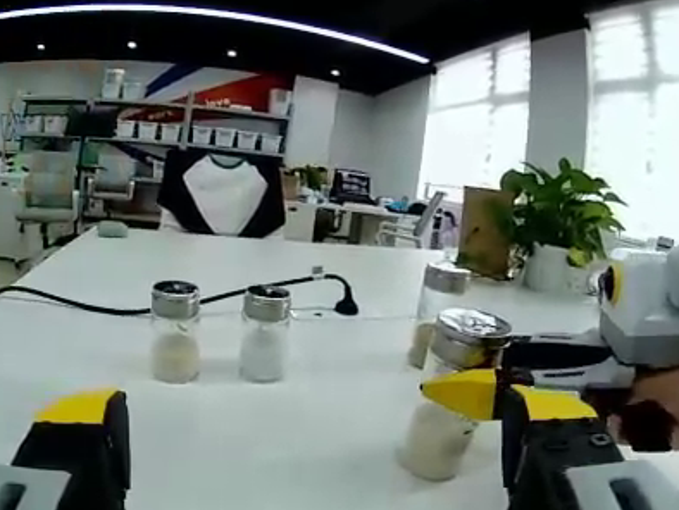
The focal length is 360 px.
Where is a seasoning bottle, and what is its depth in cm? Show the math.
Location: (266, 307)
Edges: (243, 333), (288, 335)
Apparent span = √((288 - 243)² + (335 - 333)²) = 45 px
Physical span ≈ 4.1 cm
Depth = focal length × physical span / apparent span = 360 × 4.1 / 45 = 32.8 cm
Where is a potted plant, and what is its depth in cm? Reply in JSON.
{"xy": [557, 217], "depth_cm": 77.3}
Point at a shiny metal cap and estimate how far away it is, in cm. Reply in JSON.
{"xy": [174, 298], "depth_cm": 28.8}
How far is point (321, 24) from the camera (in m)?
3.422
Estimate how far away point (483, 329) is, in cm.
20.5
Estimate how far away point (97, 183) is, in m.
3.582
